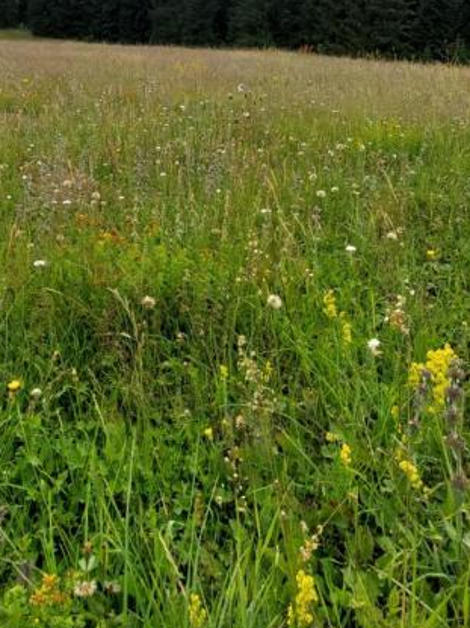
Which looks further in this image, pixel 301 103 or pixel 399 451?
pixel 301 103

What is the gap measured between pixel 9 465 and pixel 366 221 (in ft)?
7.03

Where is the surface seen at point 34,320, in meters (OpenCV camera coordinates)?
(-0.80, 0.01, 2.16)

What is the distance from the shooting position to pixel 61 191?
9.91 feet

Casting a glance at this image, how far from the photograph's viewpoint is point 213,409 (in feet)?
6.32

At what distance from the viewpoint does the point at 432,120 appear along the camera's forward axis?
17.0 ft

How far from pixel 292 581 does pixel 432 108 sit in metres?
5.46

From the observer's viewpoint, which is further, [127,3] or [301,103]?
[127,3]

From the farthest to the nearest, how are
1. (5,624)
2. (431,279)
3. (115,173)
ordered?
(115,173)
(431,279)
(5,624)

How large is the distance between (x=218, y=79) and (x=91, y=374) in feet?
23.3

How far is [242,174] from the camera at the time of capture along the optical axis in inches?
132

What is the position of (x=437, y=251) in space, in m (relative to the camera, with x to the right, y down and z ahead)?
(1.02, -0.35, 2.86)

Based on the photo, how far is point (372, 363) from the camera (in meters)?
1.97

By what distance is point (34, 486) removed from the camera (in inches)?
65.2

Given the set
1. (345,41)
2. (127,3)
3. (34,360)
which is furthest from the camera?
(127,3)

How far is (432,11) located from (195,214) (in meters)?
41.4

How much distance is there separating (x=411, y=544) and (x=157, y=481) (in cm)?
65

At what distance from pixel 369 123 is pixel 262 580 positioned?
438 centimetres

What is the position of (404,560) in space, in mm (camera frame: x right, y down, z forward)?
(385, 535, 1512)

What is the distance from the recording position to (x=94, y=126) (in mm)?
4451

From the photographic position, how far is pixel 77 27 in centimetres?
4801

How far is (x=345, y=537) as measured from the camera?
156 cm

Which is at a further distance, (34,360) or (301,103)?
(301,103)
